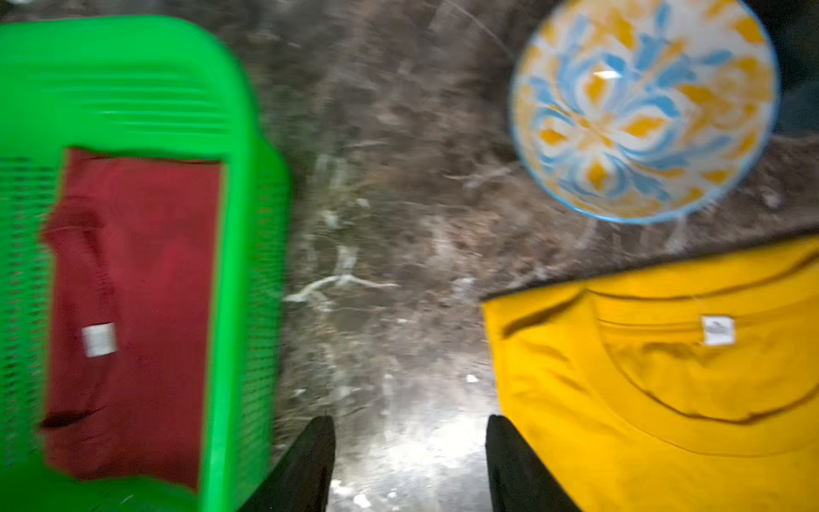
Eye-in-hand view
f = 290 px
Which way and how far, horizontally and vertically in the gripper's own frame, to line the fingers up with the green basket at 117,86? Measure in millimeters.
left: 197 millimeters / up: 101 millimeters
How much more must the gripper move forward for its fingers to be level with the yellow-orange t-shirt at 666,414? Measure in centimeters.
6.7 centimeters
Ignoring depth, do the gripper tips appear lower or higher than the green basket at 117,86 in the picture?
lower
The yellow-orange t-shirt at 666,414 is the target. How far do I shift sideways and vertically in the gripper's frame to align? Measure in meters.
right: 0.173 meters / down: 0.082 meters
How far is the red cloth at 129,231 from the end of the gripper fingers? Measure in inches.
12.0 inches
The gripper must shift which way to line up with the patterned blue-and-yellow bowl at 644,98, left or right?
right
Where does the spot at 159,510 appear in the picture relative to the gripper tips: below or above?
below
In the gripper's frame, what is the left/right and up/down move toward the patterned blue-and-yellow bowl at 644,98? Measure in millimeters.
right: 154 millimeters / up: 93 millimeters
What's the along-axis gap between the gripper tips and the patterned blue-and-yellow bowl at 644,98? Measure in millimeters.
151 millimeters
